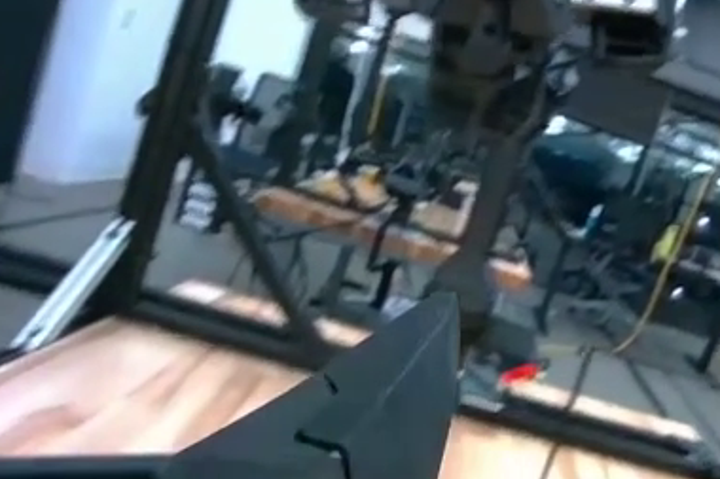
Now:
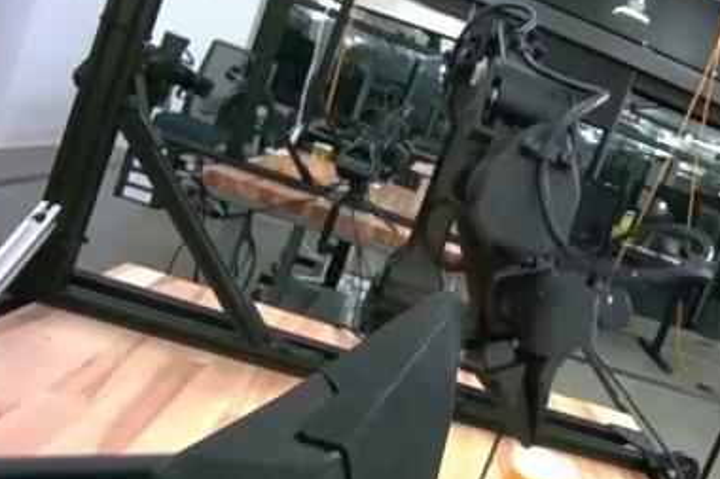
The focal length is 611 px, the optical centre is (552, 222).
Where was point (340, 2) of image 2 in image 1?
[380, 32]
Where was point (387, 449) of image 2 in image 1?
on the gripper
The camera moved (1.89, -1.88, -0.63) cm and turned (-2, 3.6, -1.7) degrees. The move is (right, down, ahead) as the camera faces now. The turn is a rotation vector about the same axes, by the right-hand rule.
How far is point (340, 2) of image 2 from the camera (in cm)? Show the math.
Match in image 1: (380, 32)
Lens distortion: small
Corrected for the turn = (380, 32) rotated by (2, -3.6, 1.7) degrees = (342, -2)
Parallax in y = -2 - 2 = -4 px, too small to triangulate
Depth by eye ≈ 369.0 cm
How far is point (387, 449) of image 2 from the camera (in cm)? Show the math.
Match in image 1: it moves with the camera, so can't triangulate
Depth by eye ≈ 6.8 cm
